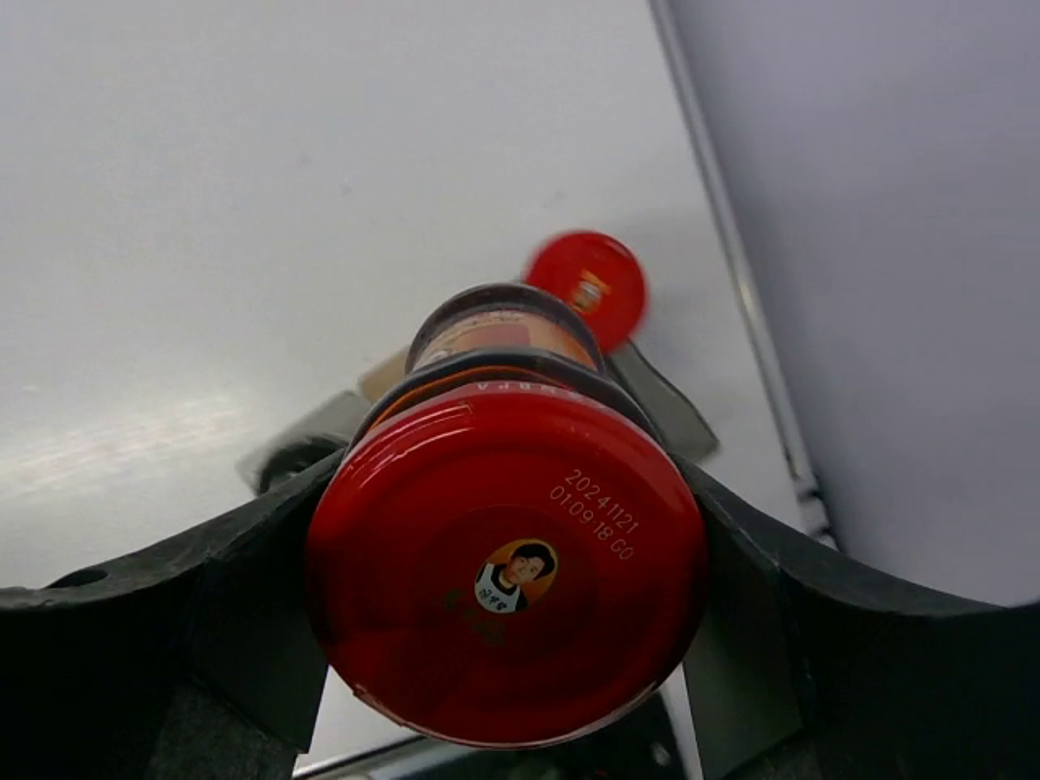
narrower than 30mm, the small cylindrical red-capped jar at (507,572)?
No
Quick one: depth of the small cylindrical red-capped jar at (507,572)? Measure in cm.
10.0
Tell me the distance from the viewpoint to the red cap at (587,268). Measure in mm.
328
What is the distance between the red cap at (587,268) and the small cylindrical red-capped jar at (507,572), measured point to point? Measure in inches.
9.7
